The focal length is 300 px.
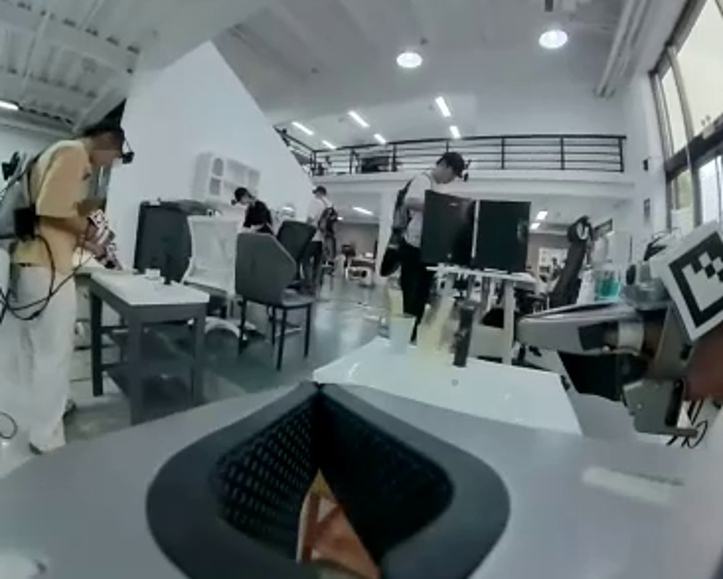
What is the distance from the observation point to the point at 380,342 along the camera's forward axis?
1.036 m

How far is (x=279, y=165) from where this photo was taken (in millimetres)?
4475

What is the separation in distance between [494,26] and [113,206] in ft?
21.534

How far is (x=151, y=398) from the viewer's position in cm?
128.8

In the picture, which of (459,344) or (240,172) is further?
(240,172)

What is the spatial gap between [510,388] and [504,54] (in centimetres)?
677.7

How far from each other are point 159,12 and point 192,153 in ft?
5.306

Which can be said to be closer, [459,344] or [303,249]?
[459,344]

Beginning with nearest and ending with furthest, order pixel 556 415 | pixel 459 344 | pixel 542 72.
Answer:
pixel 556 415
pixel 459 344
pixel 542 72

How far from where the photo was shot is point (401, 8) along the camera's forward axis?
159.42 inches

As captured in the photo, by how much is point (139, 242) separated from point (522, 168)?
649.5 centimetres

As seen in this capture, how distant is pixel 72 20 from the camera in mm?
1137

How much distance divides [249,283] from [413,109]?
630.9 cm

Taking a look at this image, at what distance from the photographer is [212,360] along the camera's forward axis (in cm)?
165.1

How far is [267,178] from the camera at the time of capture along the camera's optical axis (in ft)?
13.874

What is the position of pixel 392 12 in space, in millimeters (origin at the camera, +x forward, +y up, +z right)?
(4185, 5055, 766)

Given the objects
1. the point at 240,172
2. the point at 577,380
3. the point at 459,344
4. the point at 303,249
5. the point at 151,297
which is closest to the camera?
the point at 577,380

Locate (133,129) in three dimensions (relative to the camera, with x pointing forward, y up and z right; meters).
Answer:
(1.930, 1.387, -2.003)

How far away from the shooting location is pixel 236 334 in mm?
2124

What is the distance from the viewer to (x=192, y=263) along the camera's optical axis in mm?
1857

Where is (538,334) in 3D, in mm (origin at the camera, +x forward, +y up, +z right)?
(243, -41, 150)

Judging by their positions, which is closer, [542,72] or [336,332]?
[336,332]

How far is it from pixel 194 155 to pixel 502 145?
566.0cm
